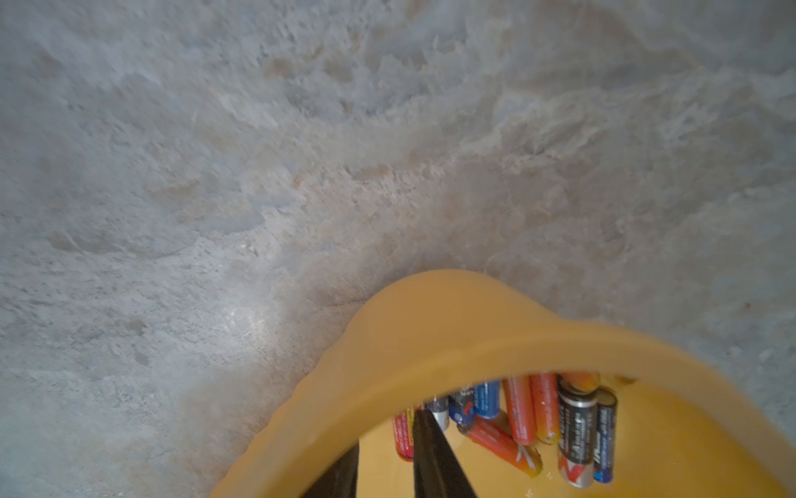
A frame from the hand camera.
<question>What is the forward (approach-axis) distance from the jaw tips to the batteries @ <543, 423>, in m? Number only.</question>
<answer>0.012</answer>
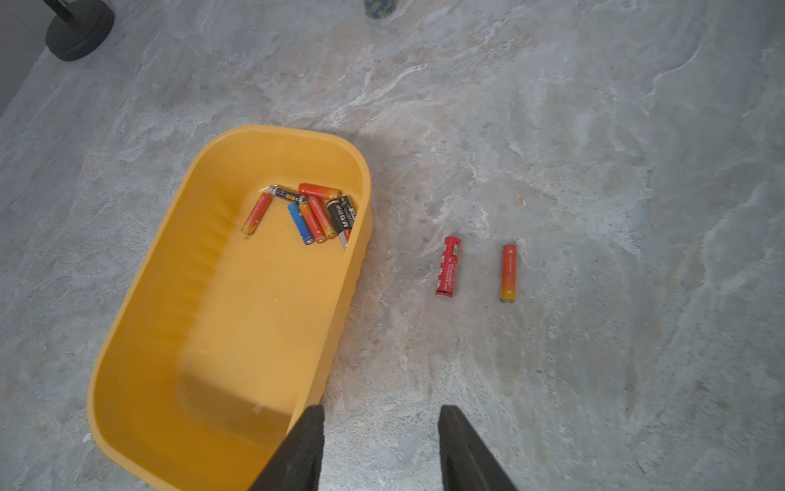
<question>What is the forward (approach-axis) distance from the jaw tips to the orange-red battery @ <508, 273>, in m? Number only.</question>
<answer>0.131</answer>
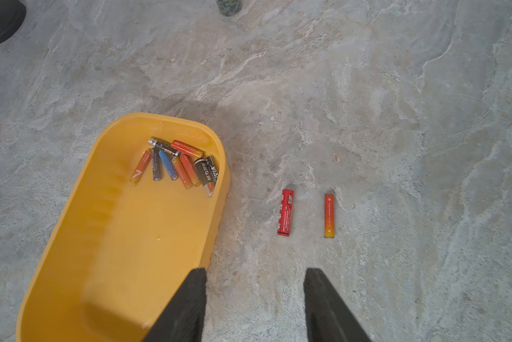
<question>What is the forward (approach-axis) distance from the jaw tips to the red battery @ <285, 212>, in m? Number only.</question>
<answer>0.149</answer>
